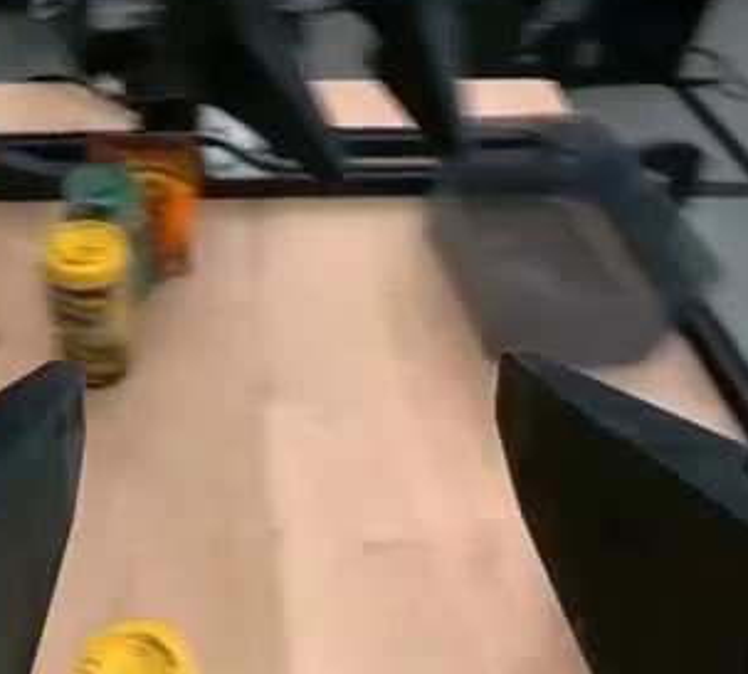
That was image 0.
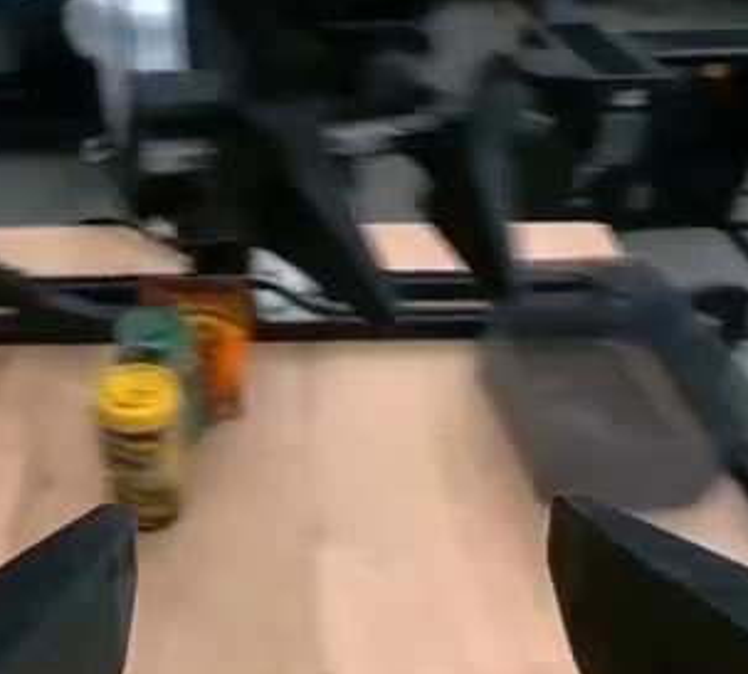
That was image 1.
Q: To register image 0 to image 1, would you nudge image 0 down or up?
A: Down
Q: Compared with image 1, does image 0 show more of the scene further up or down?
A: Down
